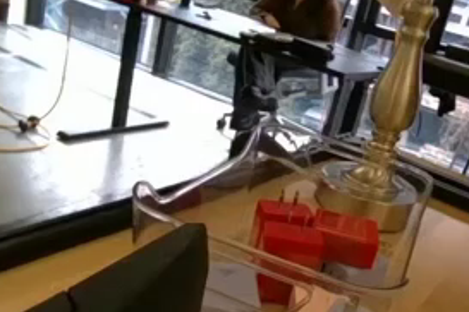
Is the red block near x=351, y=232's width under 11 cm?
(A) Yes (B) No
A
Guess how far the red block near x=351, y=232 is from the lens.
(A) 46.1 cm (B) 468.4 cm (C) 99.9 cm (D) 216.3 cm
A
